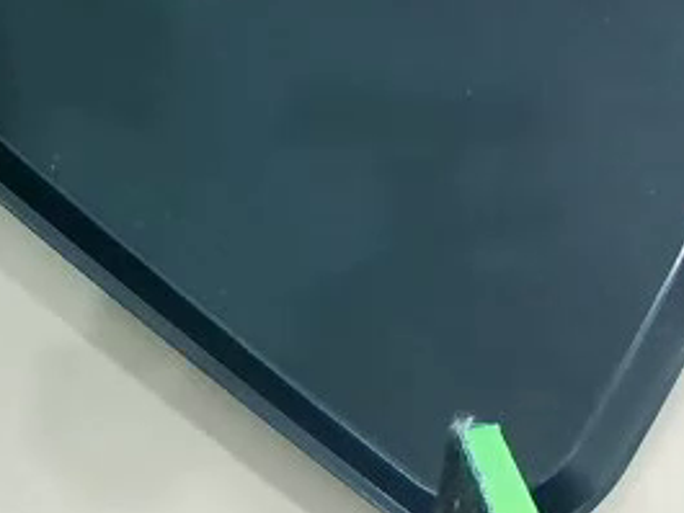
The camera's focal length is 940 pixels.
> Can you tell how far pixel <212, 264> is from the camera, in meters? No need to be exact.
0.26 meters
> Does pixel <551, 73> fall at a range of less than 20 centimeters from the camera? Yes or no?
no
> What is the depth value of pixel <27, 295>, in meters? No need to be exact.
0.25 meters
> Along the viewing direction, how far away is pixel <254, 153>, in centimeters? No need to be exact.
27 centimeters
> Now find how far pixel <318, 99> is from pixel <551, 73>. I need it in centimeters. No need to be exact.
9 centimeters
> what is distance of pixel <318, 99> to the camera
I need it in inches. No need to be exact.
11 inches
